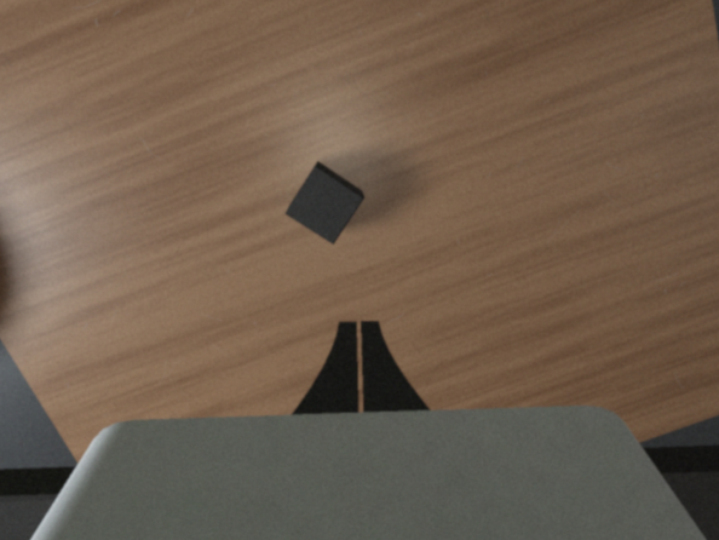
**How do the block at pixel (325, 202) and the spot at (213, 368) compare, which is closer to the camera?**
The block at pixel (325, 202)

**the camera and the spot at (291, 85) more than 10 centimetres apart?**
Yep

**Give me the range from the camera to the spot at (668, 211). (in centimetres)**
31.3 centimetres

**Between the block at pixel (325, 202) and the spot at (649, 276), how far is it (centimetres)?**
20.5 centimetres

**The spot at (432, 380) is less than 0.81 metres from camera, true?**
Yep

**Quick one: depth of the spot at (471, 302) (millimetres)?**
323 millimetres

